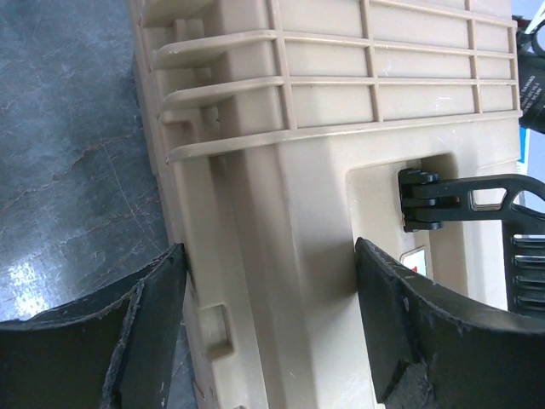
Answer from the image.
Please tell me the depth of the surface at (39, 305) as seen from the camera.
About 26.2 cm
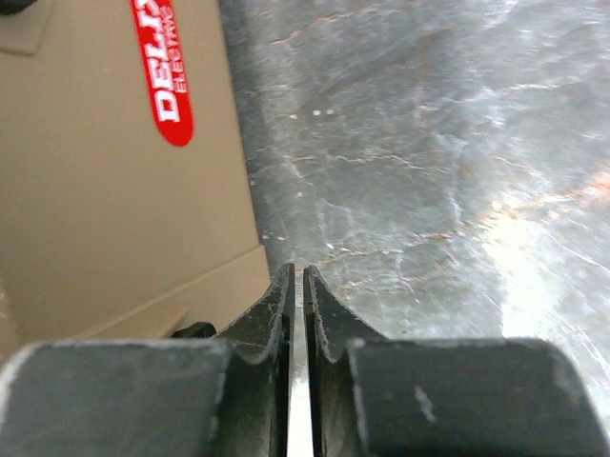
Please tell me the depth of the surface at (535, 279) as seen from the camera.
About 17.4 cm
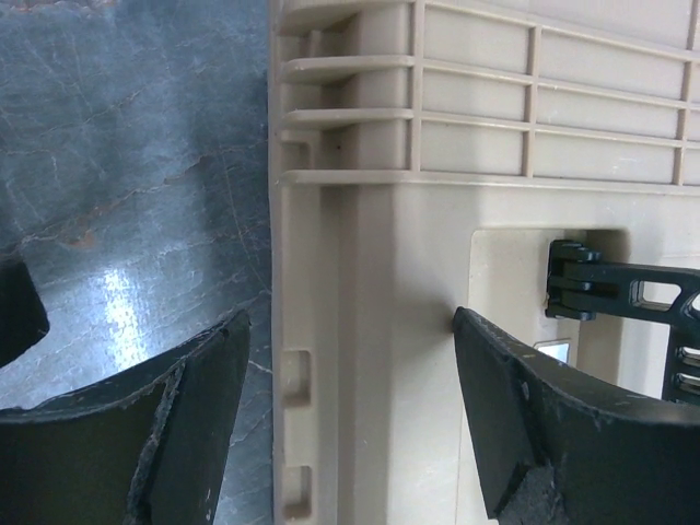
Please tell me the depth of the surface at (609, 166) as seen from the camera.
About 17.1 cm
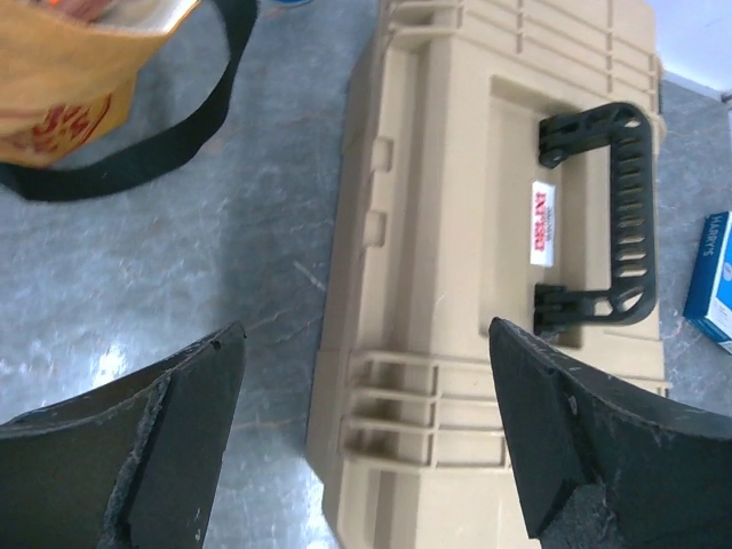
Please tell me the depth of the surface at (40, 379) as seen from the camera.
About 34.7 cm
